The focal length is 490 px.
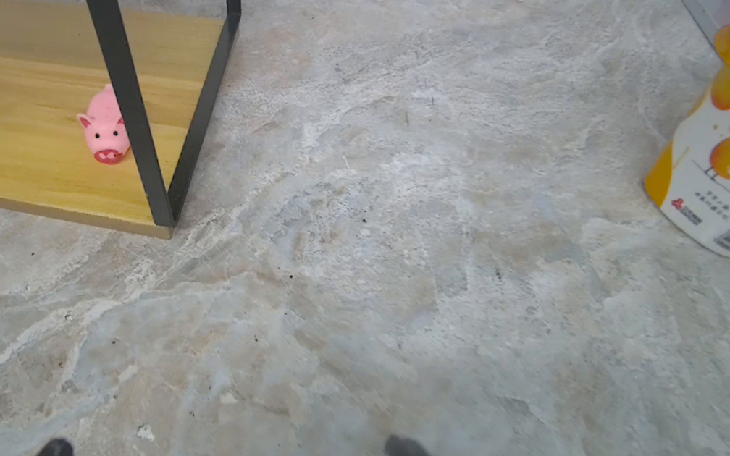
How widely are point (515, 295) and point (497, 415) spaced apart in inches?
2.55

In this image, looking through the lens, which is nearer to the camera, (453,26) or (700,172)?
(700,172)

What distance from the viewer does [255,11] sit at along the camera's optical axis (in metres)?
0.409

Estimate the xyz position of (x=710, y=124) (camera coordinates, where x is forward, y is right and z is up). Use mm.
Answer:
(305, 169, 53)

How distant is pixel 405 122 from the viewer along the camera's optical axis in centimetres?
36.3

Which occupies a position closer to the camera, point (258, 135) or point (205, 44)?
point (258, 135)

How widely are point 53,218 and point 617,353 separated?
322mm

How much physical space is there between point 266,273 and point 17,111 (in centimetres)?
21.4

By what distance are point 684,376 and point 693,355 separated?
1.3cm

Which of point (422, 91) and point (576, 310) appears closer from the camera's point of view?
point (576, 310)

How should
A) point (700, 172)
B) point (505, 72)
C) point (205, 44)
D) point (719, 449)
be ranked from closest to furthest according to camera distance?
point (719, 449)
point (700, 172)
point (205, 44)
point (505, 72)

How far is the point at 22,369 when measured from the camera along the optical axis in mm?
223

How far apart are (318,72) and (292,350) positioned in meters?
0.211

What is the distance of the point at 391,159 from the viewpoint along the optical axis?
0.342 m

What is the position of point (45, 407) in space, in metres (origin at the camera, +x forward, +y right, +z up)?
(0.218, -0.158, -0.086)

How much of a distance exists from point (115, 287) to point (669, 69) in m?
0.427

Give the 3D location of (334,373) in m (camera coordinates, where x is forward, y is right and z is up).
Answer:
(0.259, -0.019, -0.069)

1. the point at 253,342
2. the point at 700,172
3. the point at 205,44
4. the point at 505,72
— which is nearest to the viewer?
the point at 253,342

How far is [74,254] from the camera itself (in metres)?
0.261

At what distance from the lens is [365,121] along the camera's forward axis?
357mm

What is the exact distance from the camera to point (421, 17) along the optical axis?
43.4 cm

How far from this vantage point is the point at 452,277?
0.302 m

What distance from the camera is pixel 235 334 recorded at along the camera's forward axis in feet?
0.847
